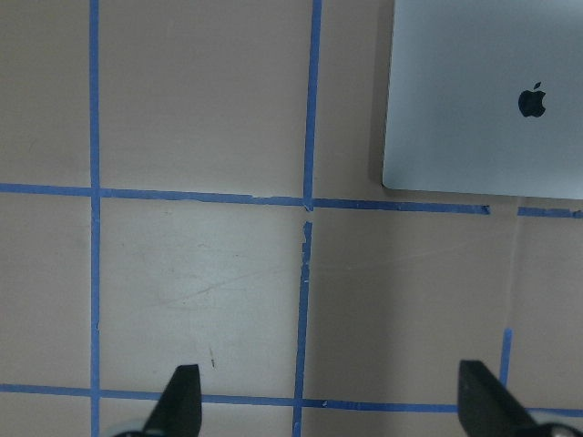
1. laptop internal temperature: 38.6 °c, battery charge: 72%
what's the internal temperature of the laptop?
the laptop's internal temperature is 38.6 °c.
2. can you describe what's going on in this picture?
a closed silver laptop sits in the top right of a plain greyish surface marked with blue lines. two dark gripper fingers poke in at the bottom edge, and the rest of the surface is mostly empty.
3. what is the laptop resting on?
the grey surface with blue lines
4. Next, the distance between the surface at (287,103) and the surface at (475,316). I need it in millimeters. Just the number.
326
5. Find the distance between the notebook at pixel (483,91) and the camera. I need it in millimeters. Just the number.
452
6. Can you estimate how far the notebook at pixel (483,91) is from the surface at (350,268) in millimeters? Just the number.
240
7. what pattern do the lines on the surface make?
a grid of rectangles
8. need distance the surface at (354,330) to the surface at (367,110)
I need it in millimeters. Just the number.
250
